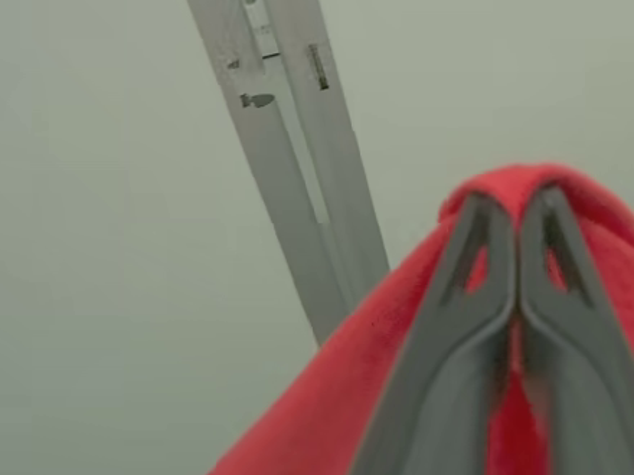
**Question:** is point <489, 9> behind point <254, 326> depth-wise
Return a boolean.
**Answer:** false

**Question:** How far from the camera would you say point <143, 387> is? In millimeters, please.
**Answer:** 624 mm

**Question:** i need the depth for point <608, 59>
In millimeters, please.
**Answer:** 585 mm

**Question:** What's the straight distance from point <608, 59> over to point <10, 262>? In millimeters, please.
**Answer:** 494 mm

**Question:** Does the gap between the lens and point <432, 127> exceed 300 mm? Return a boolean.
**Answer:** true

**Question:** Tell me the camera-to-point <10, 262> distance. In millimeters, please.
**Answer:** 552 mm

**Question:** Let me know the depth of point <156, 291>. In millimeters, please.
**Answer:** 588 mm

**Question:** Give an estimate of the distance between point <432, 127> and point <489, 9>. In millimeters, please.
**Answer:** 106 mm

